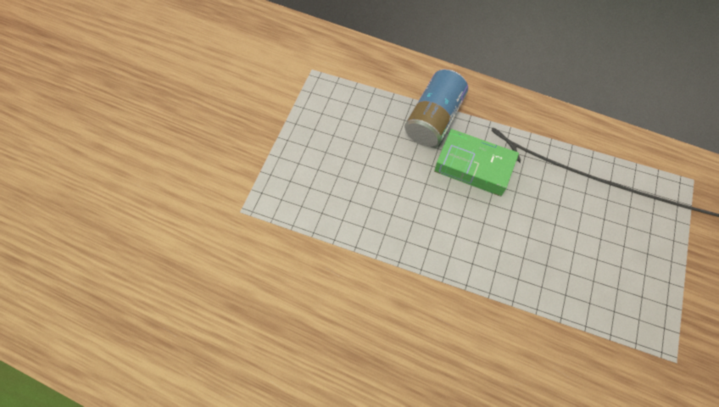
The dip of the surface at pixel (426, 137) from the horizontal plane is 90°.
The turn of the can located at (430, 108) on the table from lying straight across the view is 62°.
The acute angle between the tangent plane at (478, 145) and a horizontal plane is 0°.
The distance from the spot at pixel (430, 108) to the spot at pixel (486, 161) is 12cm.
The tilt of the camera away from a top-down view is 24°.
